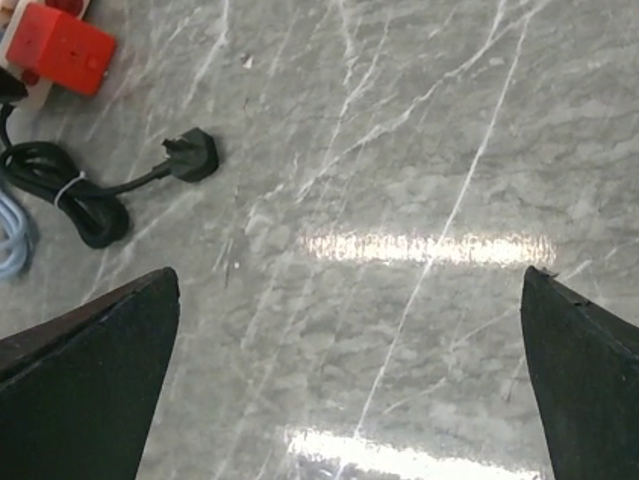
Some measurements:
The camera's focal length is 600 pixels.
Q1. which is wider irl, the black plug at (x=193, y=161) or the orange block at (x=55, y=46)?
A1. orange block

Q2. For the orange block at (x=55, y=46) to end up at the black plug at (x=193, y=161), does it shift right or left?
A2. right

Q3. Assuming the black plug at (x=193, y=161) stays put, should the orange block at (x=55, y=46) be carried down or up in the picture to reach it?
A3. down

